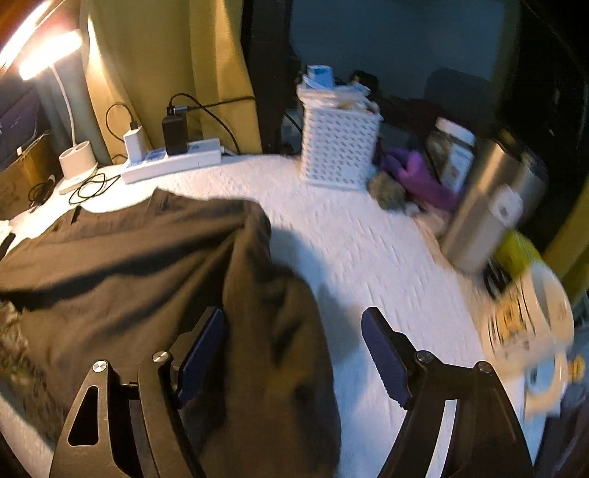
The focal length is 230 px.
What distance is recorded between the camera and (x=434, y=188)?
0.262 m

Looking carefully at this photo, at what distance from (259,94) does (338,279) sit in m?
0.295

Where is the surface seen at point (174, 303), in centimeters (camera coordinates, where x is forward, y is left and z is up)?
(15.6, 9.3, -4.2)

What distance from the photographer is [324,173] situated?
0.990ft

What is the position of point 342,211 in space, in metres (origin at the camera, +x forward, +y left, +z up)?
(0.277, -0.062, 0.049)

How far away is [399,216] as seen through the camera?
0.912ft

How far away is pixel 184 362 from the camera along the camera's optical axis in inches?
2.67

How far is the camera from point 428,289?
0.199m

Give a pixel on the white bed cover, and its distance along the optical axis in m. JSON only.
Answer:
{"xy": [368, 238], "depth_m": 0.244}

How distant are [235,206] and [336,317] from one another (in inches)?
6.04

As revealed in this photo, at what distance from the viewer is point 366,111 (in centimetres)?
23.2

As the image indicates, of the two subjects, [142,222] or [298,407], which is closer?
[298,407]

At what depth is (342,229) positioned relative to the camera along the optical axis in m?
0.253

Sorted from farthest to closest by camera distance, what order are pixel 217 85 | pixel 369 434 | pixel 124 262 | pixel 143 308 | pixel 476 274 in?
pixel 217 85
pixel 476 274
pixel 124 262
pixel 143 308
pixel 369 434

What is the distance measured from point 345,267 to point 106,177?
1.528 ft

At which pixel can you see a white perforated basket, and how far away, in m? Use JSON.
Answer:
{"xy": [337, 147], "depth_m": 0.270}

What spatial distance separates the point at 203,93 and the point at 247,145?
12.9 centimetres

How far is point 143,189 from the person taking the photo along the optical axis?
0.296 metres

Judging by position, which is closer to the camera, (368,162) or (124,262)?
(124,262)

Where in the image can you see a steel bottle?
(489, 202)
